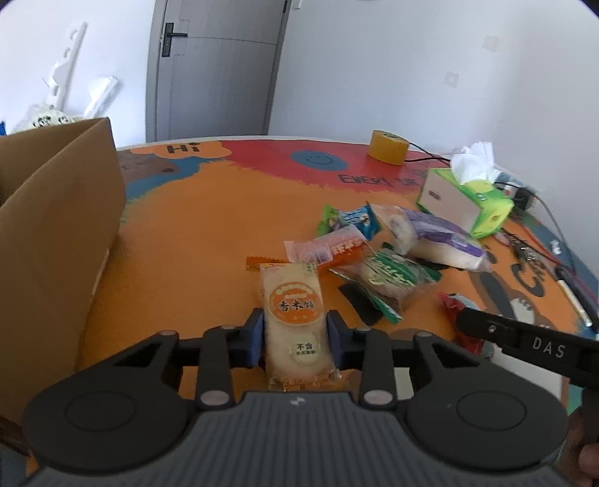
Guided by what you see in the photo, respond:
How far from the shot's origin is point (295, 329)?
5.25 inches

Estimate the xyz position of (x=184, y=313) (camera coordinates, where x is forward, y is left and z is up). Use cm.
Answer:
(16.8, 7.4, -4.1)

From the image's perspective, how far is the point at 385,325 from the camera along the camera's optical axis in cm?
18.8

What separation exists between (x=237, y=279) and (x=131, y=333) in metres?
0.09

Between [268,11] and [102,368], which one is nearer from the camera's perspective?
[102,368]

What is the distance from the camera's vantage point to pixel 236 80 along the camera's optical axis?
5.223ft

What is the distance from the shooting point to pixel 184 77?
1415 millimetres

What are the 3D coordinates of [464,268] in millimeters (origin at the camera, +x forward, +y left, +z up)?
(261, -179, -19)

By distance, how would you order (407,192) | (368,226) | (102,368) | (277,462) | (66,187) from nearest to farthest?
(277,462)
(102,368)
(66,187)
(368,226)
(407,192)

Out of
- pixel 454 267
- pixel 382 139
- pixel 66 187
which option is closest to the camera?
pixel 66 187

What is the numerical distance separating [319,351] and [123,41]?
6.193ft

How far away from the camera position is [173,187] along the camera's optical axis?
0.29 m

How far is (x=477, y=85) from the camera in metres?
0.61

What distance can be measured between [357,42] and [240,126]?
1080 millimetres

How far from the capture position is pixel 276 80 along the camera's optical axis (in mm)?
1685

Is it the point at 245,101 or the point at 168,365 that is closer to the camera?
the point at 168,365

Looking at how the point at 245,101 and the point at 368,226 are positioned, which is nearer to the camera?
the point at 368,226

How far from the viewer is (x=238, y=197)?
0.30m

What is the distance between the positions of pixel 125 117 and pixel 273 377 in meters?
1.87

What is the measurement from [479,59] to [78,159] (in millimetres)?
976

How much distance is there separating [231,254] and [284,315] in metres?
0.10

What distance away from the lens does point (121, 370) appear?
6.2cm

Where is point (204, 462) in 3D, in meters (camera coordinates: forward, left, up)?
(0.039, 0.017, -0.039)
